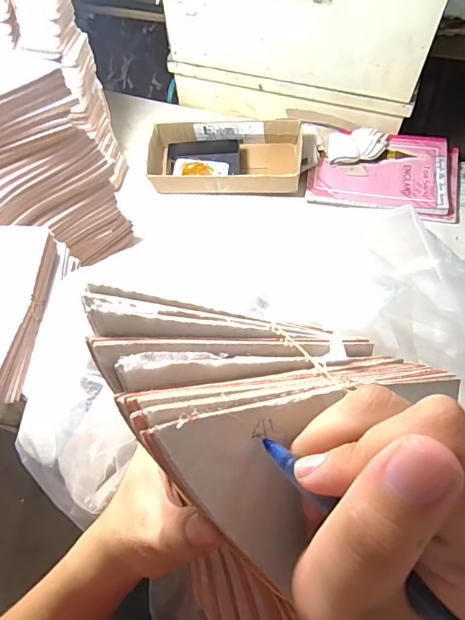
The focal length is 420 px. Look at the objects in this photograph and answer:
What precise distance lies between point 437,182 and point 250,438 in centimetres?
77.9

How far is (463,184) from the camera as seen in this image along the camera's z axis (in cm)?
81.1

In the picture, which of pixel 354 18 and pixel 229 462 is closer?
pixel 229 462

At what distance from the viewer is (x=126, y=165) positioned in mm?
834

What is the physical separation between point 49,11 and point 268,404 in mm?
623

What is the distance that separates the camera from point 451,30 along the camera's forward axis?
2.585 feet

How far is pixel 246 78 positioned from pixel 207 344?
0.780 metres

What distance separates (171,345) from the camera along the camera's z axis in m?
0.181

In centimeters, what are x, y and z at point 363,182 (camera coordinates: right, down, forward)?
(24.3, -23.7, 78.8)

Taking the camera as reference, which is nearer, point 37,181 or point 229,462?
point 229,462

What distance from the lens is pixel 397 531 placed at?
10.1 centimetres

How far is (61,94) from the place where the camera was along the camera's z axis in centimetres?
47.3

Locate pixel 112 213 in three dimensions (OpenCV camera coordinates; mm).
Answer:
(-184, -149, 654)

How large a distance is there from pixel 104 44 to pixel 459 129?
100.3 centimetres

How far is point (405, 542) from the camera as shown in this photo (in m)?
0.101

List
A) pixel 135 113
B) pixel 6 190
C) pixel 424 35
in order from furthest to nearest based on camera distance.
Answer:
pixel 135 113 > pixel 424 35 > pixel 6 190

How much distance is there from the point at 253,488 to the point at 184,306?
0.303ft

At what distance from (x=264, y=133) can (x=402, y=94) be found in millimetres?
250

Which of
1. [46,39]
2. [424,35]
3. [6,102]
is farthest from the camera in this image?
[424,35]

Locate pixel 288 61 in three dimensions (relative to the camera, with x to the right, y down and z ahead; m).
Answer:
(0.100, -0.448, 0.765)

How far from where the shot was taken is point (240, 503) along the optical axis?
0.496 ft

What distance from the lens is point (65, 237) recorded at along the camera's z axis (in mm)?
615
